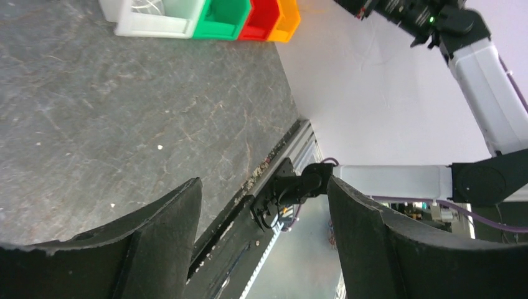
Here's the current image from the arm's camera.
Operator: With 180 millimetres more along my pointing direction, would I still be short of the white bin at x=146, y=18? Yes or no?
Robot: Yes
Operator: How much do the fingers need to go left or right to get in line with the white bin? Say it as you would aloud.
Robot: Left one hundred forty-seven millimetres
